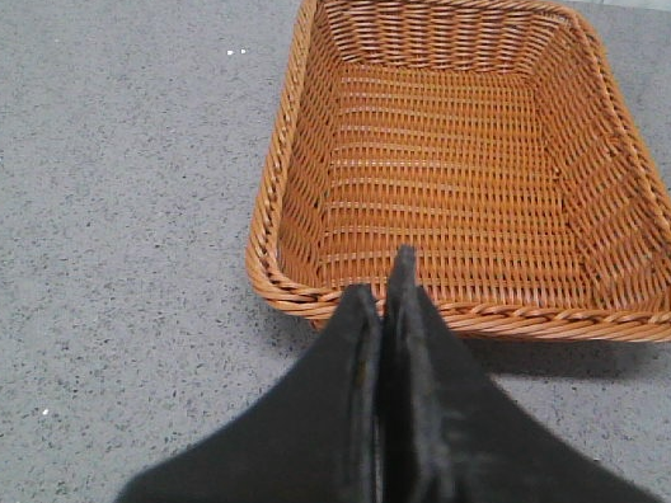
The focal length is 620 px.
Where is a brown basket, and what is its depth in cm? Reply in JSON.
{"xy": [456, 125], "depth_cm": 49.7}
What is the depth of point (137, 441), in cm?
30.3
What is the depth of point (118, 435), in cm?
30.4
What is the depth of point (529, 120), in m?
0.51
